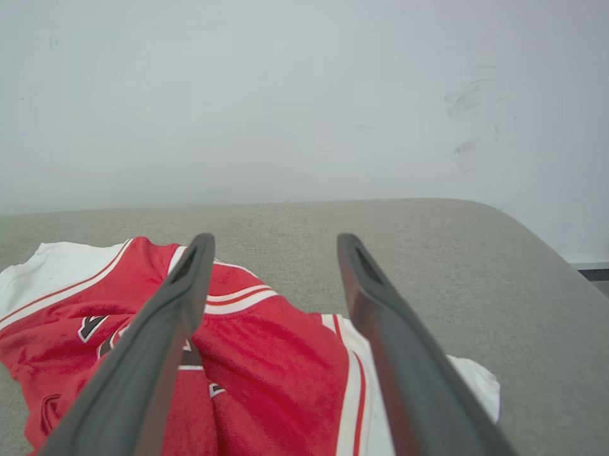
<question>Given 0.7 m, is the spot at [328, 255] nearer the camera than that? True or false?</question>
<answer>true</answer>
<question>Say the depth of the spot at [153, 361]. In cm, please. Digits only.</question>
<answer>6.3</answer>
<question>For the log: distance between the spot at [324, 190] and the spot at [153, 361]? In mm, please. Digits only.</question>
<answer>615</answer>
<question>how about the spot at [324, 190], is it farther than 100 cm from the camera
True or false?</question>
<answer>false</answer>
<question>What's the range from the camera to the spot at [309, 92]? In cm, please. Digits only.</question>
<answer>55.7</answer>
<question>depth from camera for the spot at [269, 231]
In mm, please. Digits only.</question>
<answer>401</answer>
